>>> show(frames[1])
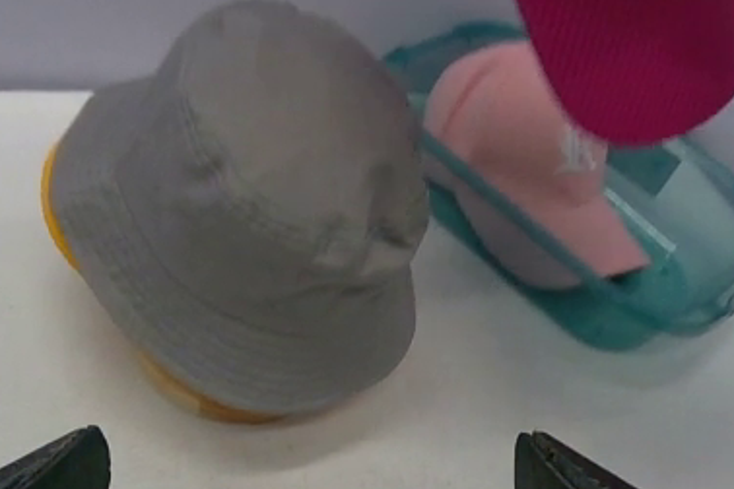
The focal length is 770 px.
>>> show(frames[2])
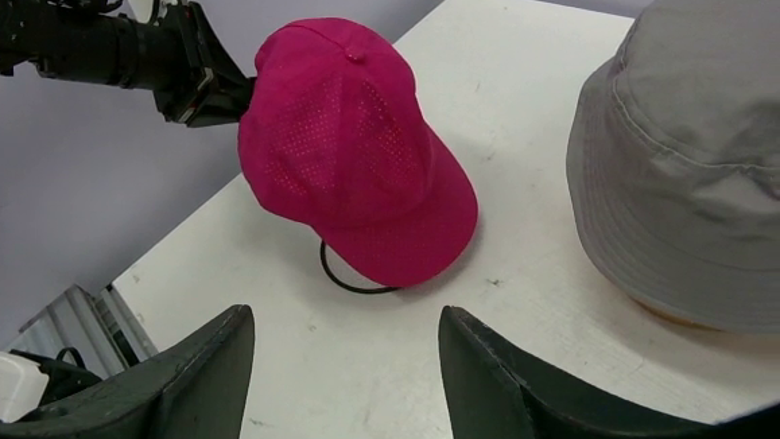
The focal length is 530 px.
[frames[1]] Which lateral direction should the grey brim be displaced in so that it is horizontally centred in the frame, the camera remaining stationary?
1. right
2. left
1.
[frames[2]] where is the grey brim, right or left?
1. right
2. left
1.
